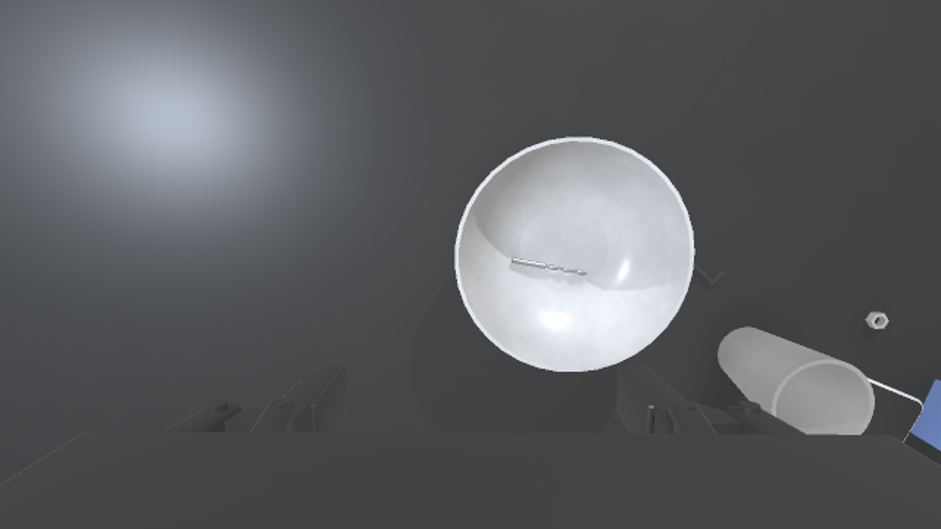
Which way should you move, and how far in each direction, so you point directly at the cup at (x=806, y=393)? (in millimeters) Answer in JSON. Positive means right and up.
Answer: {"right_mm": 256, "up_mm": -100}
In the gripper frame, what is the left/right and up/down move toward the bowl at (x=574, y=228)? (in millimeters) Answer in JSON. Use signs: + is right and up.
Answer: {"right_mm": 79, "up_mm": 24}
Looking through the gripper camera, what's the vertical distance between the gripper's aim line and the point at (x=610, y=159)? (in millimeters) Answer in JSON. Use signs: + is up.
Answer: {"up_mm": 80}
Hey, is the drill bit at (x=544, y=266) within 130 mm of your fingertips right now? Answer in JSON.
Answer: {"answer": false}
